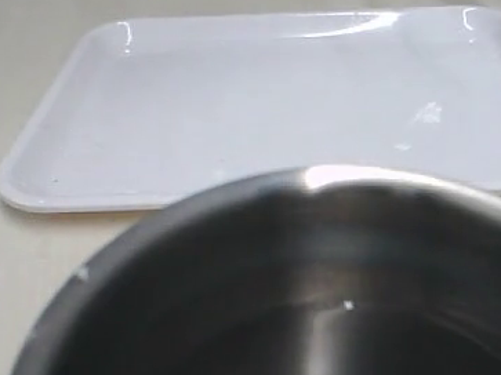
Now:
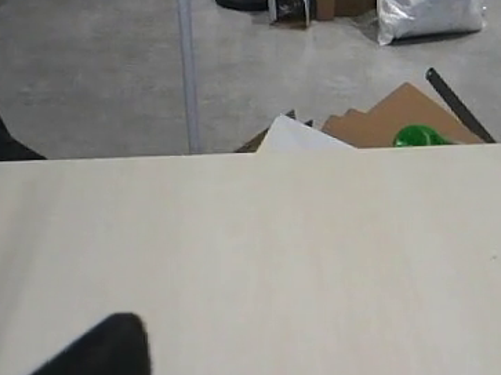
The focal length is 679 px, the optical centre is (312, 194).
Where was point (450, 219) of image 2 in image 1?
out of view
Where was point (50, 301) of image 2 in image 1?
[49, 1]
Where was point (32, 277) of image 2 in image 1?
out of view
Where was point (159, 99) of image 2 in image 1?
hidden
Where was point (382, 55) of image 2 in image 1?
out of view
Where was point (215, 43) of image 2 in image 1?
out of view
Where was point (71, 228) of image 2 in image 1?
out of view
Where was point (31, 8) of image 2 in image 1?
out of view
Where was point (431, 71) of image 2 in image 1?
out of view
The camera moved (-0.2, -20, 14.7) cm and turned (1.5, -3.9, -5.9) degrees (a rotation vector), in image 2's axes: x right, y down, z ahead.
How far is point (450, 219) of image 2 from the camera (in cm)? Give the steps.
In image 1: out of view, so can't triangulate
Depth by eye ≈ 43.0 cm
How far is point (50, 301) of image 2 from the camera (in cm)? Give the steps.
In image 1: (49, 1)
Lens distortion: small
With the camera's turn undone = (49, 1) rotated by (-1.5, 3.9, 5.9) degrees = (122, 1)
Shift in y = 1 - 301 = -300 px
Pixels from centre = 1 - 194 = -193 px
Depth = (focal length · move down - pixels from centre · move ahead) / shift = (679 · (-20) - (-193) · 14.7) / (-300) = (-13580 - (-2837.1)) / (-300) = -10742.9 / (-300) = 35.8 cm
